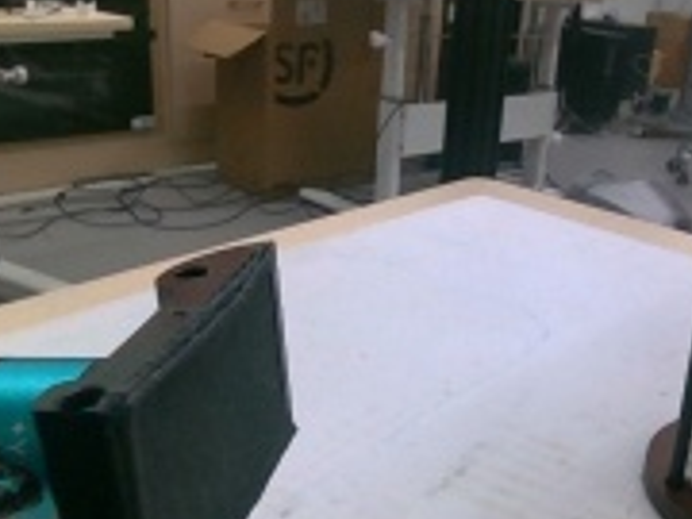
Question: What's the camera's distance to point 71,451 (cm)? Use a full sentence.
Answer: Measured from the camera, point 71,451 is 6.9 centimeters away.

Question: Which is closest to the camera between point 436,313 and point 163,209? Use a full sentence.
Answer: Of point 436,313 and point 163,209, the one in front from the camera's view is point 436,313.

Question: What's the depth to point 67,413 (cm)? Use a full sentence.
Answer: From the lens, point 67,413 is about 7.0 centimeters away.

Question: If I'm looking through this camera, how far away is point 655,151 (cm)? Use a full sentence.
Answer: From the viewpoint of this photo, point 655,151 is 372.5 centimeters away.

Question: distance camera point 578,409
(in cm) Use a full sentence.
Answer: Point 578,409 sits 40.1 centimeters from the camera.

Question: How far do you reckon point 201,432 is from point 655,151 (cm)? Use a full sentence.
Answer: Point 201,432 and point 655,151 sit about 395.9 centimeters from each other.

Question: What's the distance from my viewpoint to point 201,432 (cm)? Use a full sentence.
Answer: The camera sees point 201,432 at a depth of 8.0 centimeters.

